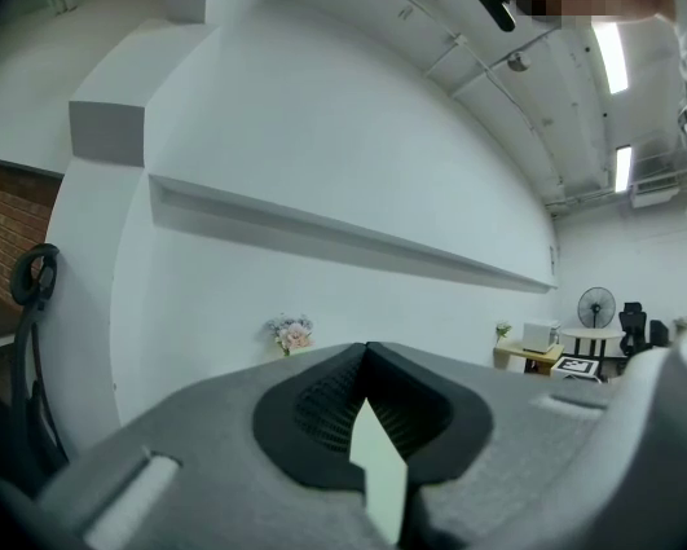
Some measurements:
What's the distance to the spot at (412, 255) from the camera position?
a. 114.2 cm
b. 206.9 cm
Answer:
a.
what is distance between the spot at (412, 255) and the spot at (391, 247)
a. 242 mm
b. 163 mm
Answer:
b.
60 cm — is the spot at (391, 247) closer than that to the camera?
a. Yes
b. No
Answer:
b.
